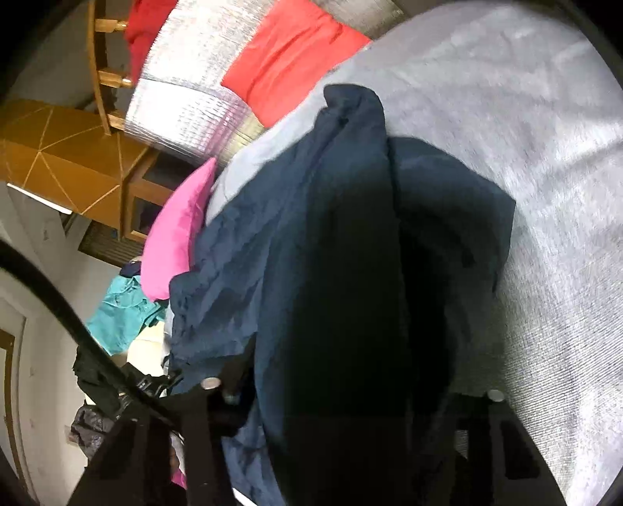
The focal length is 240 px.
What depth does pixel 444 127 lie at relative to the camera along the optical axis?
139 mm

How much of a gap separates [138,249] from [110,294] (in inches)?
143.53

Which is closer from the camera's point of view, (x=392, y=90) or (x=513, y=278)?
(x=513, y=278)

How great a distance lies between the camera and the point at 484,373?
83 millimetres

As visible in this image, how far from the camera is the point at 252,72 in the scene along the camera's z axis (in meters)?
0.52

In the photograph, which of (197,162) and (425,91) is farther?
(197,162)

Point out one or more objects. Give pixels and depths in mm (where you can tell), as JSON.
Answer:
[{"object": "teal garment", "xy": [121, 311], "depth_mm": 785}, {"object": "bedspread", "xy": [545, 194]}, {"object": "wooden cabinet", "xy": [58, 156]}]

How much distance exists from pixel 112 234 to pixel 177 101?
4.20 m

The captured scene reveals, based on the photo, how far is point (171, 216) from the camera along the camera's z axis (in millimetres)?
538

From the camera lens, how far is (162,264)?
1.754 feet

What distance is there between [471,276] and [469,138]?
10.1 cm

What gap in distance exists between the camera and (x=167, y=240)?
1.730 feet

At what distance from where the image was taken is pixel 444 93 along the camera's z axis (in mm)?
141

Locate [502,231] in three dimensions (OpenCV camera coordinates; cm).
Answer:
(9.2, -2.1, 9.0)

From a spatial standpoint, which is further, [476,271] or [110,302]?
[110,302]

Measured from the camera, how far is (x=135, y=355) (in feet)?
2.27

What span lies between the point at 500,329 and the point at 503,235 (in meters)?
0.04

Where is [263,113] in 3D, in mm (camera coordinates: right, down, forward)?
(-151, -467, 573)
